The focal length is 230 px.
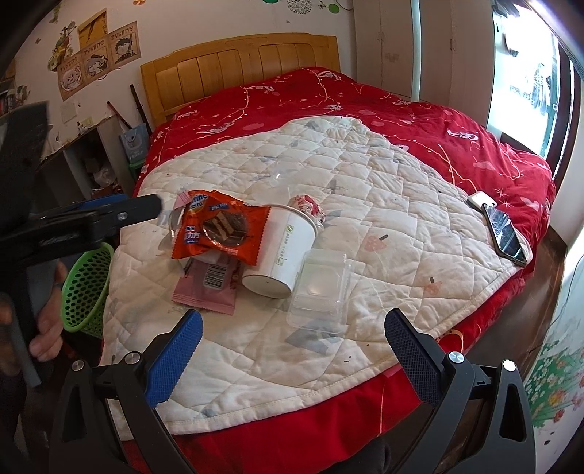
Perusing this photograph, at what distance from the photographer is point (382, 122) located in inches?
30.82

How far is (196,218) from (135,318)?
0.151 m

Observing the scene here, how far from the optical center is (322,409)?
154 millimetres

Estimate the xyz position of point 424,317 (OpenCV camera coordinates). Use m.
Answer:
(0.138, 0.072, 0.196)

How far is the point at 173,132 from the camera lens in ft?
2.975

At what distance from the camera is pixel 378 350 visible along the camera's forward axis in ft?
0.607

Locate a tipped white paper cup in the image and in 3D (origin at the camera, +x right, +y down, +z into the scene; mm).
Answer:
(285, 251), at (-6, 3, 219)

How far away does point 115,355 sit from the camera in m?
0.187

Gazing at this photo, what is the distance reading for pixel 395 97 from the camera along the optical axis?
116.9cm

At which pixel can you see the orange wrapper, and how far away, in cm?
(218,226), 21.9 cm

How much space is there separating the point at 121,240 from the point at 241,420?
0.398 meters

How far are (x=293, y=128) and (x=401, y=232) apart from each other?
54.3cm

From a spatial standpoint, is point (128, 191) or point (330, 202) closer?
point (330, 202)

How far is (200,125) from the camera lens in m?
0.933

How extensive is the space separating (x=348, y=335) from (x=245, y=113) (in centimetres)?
117.4

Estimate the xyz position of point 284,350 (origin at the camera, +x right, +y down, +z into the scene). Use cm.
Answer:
(-0.6, 9.7, 19.8)

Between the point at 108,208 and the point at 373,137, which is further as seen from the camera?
the point at 373,137

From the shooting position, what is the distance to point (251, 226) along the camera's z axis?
218mm

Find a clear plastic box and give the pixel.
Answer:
(321, 287)

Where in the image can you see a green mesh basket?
[87, 287]

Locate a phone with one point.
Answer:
(505, 233)

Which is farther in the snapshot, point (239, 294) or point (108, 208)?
point (239, 294)
